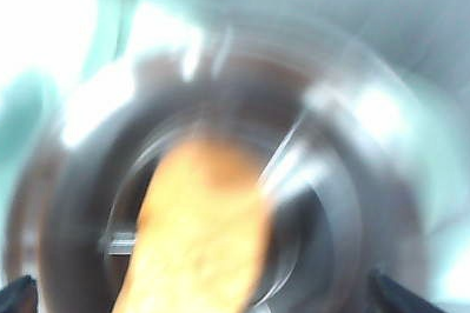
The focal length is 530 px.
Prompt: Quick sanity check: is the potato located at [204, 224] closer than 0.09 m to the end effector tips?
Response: Yes

